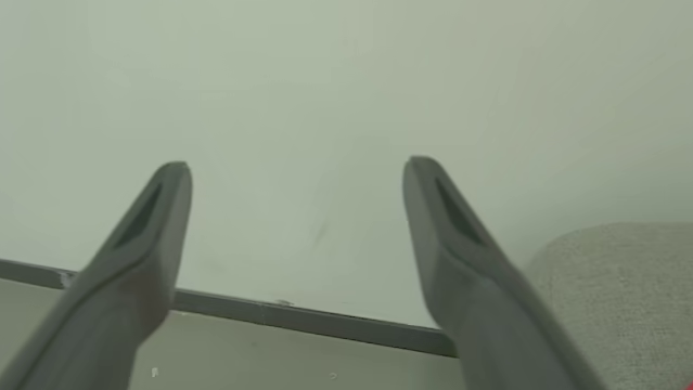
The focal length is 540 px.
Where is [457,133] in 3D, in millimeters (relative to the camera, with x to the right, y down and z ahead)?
(104, -59, 517)

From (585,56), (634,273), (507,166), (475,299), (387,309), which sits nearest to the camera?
(475,299)

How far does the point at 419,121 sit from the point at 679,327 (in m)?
0.27

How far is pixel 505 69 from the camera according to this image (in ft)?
1.54

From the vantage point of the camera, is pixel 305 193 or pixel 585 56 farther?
pixel 305 193

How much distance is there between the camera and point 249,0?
48.2 centimetres

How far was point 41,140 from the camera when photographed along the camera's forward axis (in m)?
0.67

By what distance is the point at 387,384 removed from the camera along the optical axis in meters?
0.69

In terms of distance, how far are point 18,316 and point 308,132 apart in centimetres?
59.8

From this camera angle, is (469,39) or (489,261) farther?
(469,39)

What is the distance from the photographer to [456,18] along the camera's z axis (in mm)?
452

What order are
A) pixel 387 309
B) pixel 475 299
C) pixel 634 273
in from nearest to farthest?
pixel 475 299, pixel 634 273, pixel 387 309

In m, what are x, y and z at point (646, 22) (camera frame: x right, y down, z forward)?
(0.225, -0.131, 0.421)

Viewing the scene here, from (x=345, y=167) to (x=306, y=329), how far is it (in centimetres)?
28.7

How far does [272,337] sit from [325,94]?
0.39 m

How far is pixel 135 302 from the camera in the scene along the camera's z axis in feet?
0.26

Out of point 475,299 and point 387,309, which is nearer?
point 475,299

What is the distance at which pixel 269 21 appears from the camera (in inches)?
19.33

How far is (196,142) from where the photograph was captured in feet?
1.98

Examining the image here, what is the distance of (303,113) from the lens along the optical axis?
54.4 cm

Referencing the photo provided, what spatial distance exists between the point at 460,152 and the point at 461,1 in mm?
146

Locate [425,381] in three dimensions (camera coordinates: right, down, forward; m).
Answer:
(0.097, 0.228, 0.694)

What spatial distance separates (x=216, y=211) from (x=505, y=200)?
0.34 m
